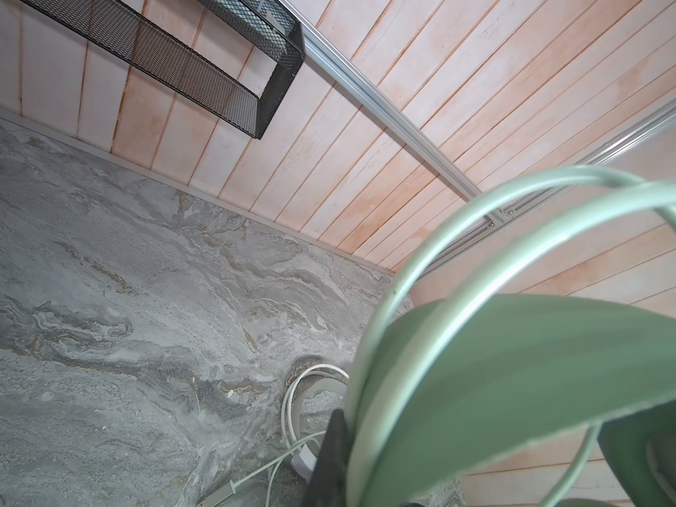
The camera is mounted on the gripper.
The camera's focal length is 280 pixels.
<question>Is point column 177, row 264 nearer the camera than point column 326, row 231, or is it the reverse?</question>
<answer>Point column 177, row 264</answer>
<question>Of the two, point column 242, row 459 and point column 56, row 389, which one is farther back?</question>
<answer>Point column 242, row 459</answer>
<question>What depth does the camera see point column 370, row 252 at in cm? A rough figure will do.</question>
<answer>About 94 cm</answer>
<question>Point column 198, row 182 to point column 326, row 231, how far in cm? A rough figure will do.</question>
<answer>About 34 cm</answer>
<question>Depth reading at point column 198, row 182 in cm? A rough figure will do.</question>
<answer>About 66 cm</answer>
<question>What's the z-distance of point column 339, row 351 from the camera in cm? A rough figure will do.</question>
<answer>About 67 cm</answer>
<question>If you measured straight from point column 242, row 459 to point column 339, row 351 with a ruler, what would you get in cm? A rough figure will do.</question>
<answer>About 29 cm</answer>
